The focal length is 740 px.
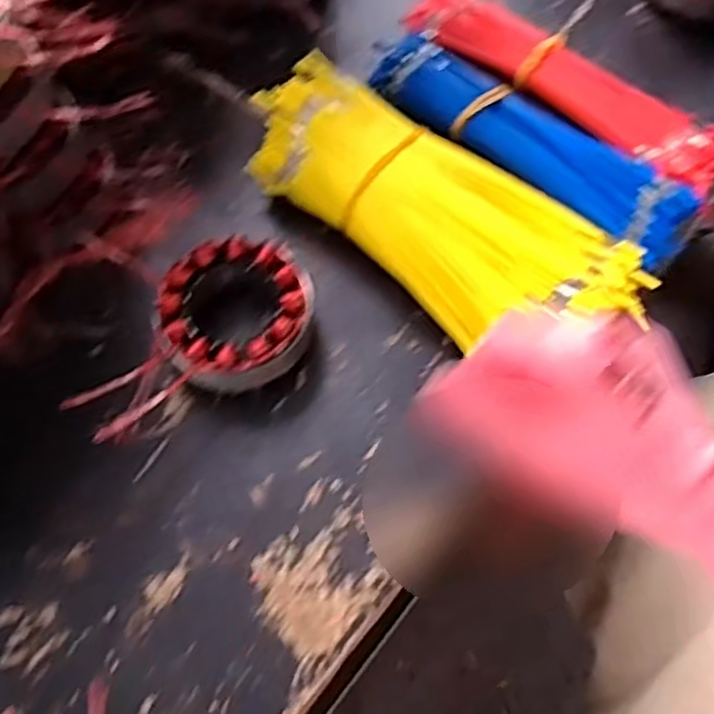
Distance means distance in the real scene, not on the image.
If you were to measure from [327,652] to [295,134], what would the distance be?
29.7cm

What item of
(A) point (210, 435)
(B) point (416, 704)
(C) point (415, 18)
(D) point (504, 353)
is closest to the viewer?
(D) point (504, 353)

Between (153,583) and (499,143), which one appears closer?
(153,583)

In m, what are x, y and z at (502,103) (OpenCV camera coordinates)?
(0.098, -0.172, 0.505)

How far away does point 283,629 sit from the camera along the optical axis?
14.71 inches

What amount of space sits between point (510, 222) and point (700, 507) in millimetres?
201

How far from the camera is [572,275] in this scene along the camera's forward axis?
414mm

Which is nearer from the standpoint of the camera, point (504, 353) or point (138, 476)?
point (504, 353)

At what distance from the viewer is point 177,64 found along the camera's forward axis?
21.52 inches

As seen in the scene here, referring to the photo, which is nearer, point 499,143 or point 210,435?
point 210,435

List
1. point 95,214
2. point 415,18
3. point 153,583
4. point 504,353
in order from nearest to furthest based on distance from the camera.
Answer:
1. point 504,353
2. point 153,583
3. point 95,214
4. point 415,18

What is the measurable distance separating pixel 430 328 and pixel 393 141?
0.392ft

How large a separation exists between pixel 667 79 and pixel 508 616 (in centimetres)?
62.5

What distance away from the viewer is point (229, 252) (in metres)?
0.444

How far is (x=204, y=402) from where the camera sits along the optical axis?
17.16 inches

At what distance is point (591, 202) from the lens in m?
0.472

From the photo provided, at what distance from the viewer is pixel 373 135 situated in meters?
0.465

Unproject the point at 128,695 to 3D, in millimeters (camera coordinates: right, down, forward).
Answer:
(-112, 165, 363)

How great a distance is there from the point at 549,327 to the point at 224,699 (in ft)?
0.776

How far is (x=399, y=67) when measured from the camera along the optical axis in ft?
1.663

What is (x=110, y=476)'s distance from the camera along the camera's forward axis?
42.0cm

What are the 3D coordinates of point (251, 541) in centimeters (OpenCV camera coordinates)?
(-5.7, 9.9, 39.9)

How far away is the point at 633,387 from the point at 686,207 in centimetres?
22.4
